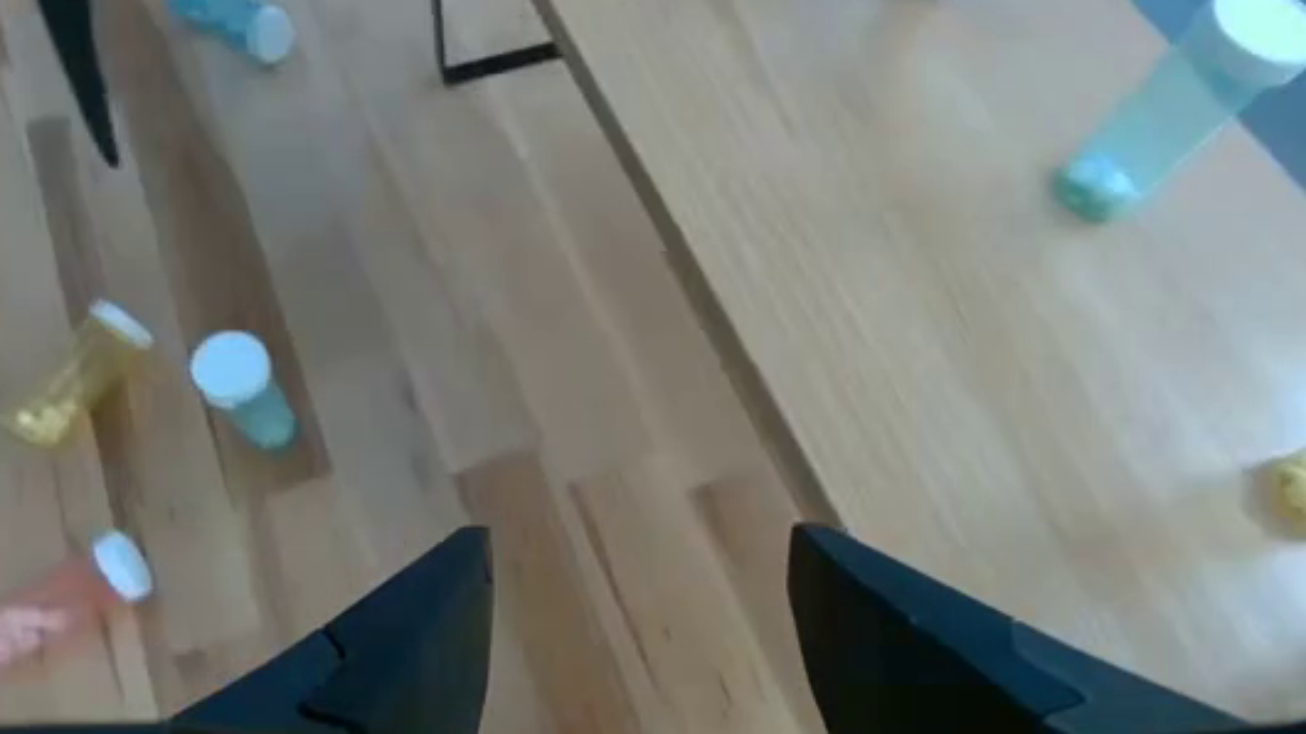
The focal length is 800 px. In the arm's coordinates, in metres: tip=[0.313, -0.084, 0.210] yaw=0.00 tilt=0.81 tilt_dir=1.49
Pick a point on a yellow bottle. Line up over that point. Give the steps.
Yellow bottle: at (109, 336)
Spot straight below the gripper: (562, 710)
Error right in the picture ≈ -0.190 m
Error up in the picture ≈ 0.141 m
Picture right, in the arm's axes = (cos(yaw), sin(yaw)) = (cos(0.00), sin(0.00)) = (1.000, 0.000)
Picture up, in the arm's axes = (-sin(yaw), cos(yaw)) = (0.000, 1.000)
Move = error right × picture right + error up × picture up = -0.190 × (1.000, 0.000) + 0.141 × (0.000, 1.000) = (-0.190, 0.141) m
Goal = tip + move = (0.313, -0.084) + (-0.190, 0.141) = (0.123, 0.057) m
Length of the move = √((-0.190)² + 0.141²) = 0.237 m
Lined up before the move (within 0.02 m)? 0.237 ≥ 0.02, so no
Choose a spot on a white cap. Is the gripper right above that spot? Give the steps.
White cap: at (230, 360)
Spot straight below the gripper: (562, 710)
Error right in the picture ≈ -0.124 m
Error up in the picture ≈ 0.110 m
Picture right, in the arm's axes = (cos(yaw), sin(yaw)) = (cos(0.00), sin(0.00)) = (1.000, 0.000)
Picture up, in the arm's axes = (-sin(yaw), cos(yaw)) = (0.000, 1.000)
Move = error right × picture right + error up × picture up = -0.124 × (1.000, 0.000) + 0.110 × (0.000, 1.000) = (-0.124, 0.110) m
Goal = tip + move = (0.313, -0.084) + (-0.124, 0.110) = (0.189, 0.026) m
Length of the move = √((-0.124)² + 0.110²) = 0.166 m
Lined up (within 0.02 m)? 0.166 ≥ 0.02, so no
